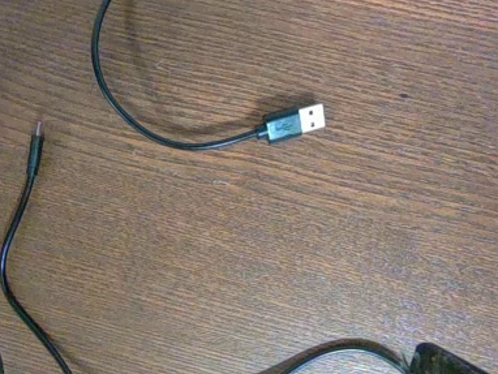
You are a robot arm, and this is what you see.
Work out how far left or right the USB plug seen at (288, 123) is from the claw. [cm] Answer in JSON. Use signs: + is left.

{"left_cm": -4}

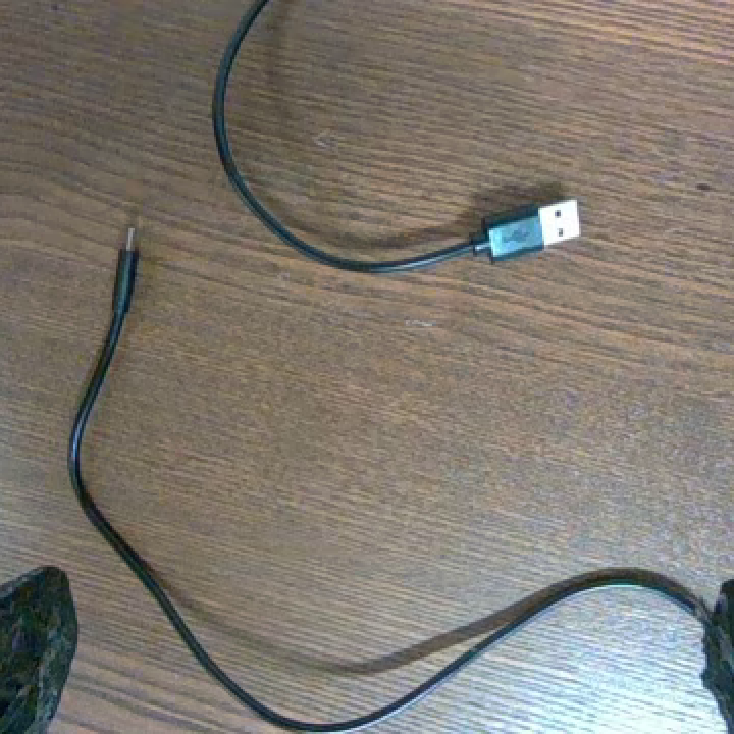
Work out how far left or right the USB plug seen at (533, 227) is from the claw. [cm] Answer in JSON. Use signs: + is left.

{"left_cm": -4}

